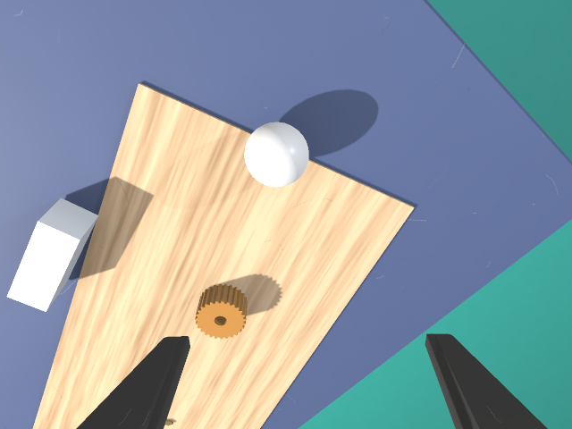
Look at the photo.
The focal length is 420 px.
Input: What distance is the block near [52, 254] from the camera at? Give it in millimeters. No need to be exact.
Output: 303 millimetres from the camera.
Input: What distance is the gear near [222, 311] from the camera at? Give it in millimeters. No need to be exact.
Output: 346 millimetres from the camera.
Input: What distance is the ball near [276, 154] from the camera at? Give it in millimeters. No need to be exact.
Output: 261 millimetres from the camera.
